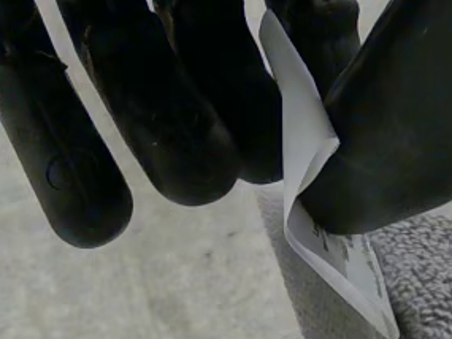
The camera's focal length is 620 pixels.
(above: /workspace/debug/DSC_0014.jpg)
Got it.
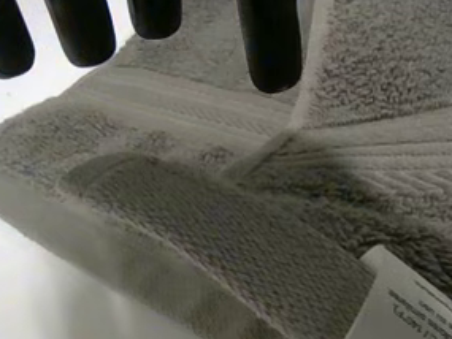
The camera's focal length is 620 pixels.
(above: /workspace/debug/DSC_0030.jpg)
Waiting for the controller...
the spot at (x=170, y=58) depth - 33.4 centimeters
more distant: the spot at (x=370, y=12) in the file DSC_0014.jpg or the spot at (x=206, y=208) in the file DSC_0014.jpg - the spot at (x=370, y=12) in the file DSC_0014.jpg
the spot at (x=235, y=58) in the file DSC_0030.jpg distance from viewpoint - 31.1 centimeters
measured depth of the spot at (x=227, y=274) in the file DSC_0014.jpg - 76.5 centimeters
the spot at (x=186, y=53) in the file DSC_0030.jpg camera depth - 33.1 centimeters
